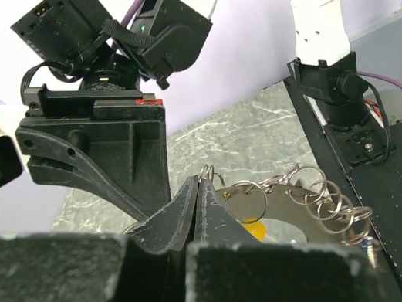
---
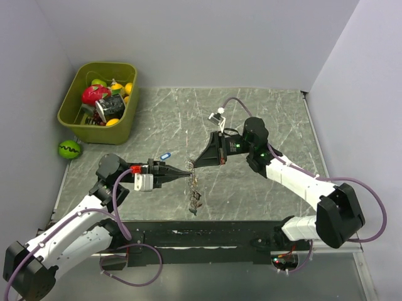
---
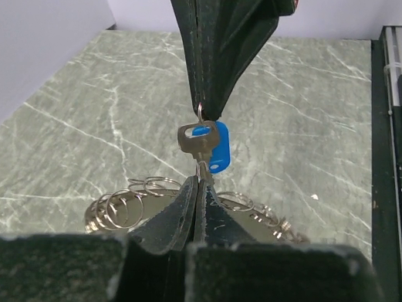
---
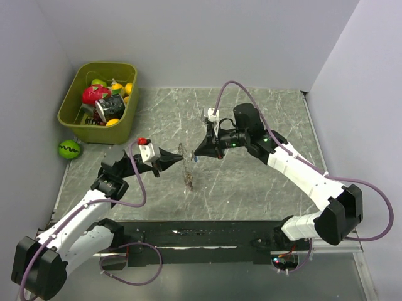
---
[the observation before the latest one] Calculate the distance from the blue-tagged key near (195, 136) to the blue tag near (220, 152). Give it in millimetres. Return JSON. {"result_mm": 18}
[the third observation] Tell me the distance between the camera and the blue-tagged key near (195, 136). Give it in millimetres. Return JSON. {"result_mm": 167}
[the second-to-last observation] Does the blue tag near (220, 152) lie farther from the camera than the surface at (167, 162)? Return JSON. {"result": false}
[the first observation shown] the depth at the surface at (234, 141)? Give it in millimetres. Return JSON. {"result_mm": 671}
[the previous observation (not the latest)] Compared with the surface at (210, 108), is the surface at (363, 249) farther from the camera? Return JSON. {"result": true}
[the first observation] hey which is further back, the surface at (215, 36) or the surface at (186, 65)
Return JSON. {"result": "surface at (215, 36)"}
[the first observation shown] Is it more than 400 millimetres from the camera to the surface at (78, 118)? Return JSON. {"result": false}
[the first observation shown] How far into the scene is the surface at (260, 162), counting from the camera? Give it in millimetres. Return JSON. {"result_mm": 582}
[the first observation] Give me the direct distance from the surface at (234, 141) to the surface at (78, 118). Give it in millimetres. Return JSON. {"result_mm": 480}
